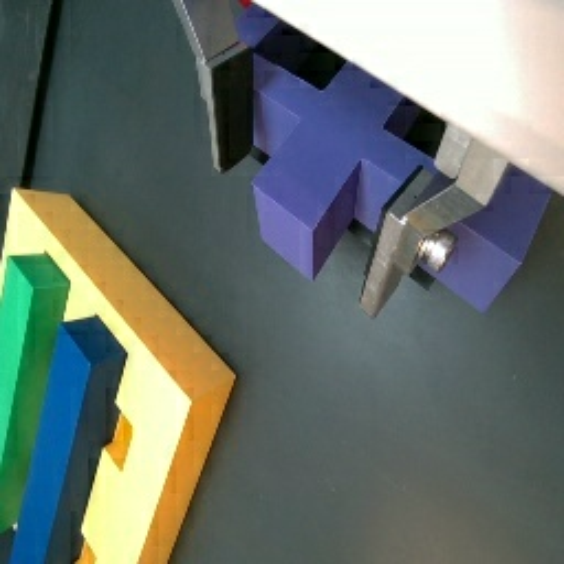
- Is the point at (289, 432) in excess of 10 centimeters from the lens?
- yep
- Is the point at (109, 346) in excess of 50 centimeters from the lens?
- nope
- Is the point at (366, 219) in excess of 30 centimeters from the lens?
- nope
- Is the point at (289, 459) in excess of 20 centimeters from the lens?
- yep
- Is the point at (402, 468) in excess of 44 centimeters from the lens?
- nope
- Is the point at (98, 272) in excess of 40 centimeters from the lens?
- nope
